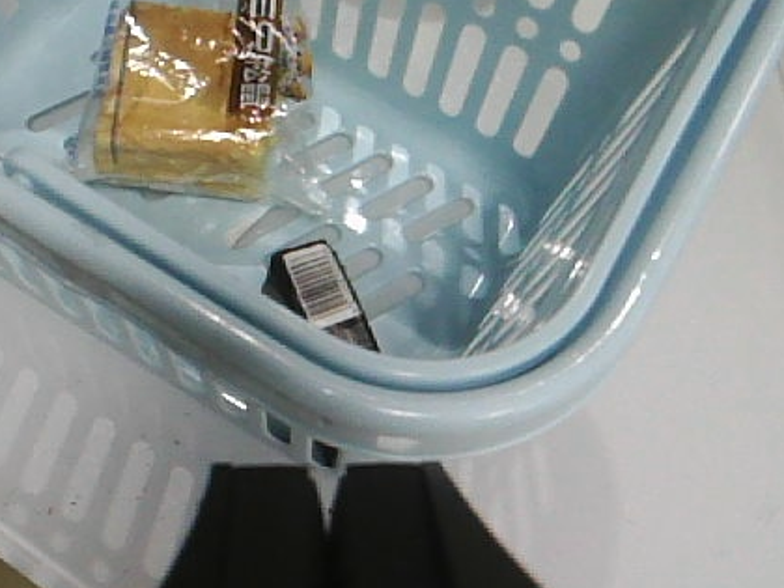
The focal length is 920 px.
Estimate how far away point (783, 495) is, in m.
0.384
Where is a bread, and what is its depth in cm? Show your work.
Pixel: (198, 75)
Edge pixels: (99, 58), (290, 110)
Apparent span = sqrt((290 - 99)^2 + (110 - 58)^2) = 198 px
Actual span: about 8.4 cm
Depth = focal length * actual span / apparent span = 920 * 8.4 / 198 = 39.0 cm
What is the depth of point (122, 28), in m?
0.395
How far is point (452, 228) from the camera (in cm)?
42.2
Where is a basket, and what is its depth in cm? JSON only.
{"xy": [570, 379], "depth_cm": 19.6}
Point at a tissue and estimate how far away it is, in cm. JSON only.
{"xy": [322, 290], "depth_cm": 34.1}
